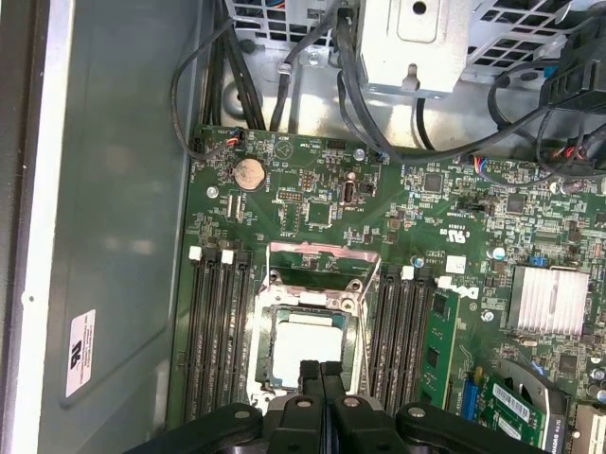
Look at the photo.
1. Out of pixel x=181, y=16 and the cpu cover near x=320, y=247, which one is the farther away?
The cpu cover near x=320, y=247 is farther.
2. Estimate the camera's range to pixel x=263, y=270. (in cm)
Depth: 25.3 cm.
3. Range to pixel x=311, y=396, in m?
Estimated at 0.115 m.
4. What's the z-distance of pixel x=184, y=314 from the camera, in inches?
Its depth is about 10.0 in.
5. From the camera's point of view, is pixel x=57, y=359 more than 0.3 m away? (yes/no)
No.
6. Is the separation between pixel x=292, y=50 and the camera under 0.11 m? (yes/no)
No.
